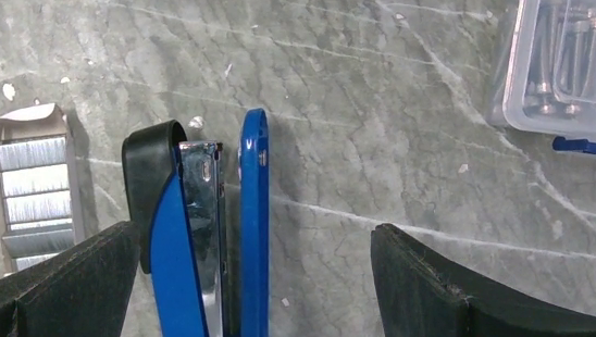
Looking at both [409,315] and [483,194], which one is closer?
[409,315]

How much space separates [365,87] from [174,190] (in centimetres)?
10.3

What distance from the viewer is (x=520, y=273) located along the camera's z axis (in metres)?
0.235

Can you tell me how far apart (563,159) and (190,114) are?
0.597ft

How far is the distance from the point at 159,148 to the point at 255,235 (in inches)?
2.18

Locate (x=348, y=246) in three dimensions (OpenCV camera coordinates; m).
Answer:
(0.024, 0.038, 0.232)

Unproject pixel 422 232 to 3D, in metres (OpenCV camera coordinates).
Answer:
(0.060, 0.031, 0.233)

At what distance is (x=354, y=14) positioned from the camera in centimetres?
22.9

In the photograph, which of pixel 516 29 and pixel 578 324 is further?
pixel 516 29

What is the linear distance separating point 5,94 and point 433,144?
0.211 meters

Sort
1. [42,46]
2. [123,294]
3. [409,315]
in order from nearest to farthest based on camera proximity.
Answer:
[409,315] → [123,294] → [42,46]

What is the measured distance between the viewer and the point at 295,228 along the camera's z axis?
9.08 inches

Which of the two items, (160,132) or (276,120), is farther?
(276,120)

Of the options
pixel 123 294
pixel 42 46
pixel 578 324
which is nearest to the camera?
pixel 578 324

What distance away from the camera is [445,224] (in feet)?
0.765

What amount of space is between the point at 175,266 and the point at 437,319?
13.9 centimetres

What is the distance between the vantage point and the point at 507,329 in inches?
2.60

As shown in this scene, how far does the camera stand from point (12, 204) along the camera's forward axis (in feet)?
0.716

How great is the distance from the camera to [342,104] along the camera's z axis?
23.0 centimetres

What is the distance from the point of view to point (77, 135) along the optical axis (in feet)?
0.743

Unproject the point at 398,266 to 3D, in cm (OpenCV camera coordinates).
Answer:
(2.5, 2.4, 11.7)

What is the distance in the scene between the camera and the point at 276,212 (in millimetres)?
230

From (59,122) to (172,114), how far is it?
0.175 feet
